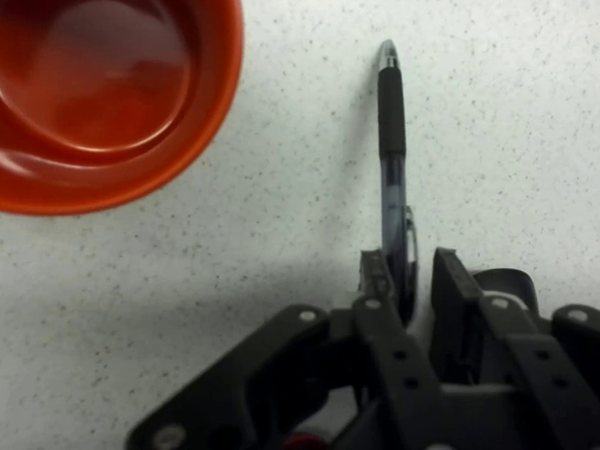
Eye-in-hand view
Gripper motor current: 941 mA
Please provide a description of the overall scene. The camera looks down at a pale, speckled surface on which various items rest. A pen with a dark grip lies between or near the black jaws of a gripper, which enters from the bottom of the frame. A glossy, orange-red round container is partly visible in the upper left corner.
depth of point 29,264 19.2cm.
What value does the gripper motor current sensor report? 941 mA.
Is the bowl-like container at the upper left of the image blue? No, the container at the upper left is orange-red.
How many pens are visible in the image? One pen.
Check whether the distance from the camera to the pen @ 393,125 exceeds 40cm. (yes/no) No.
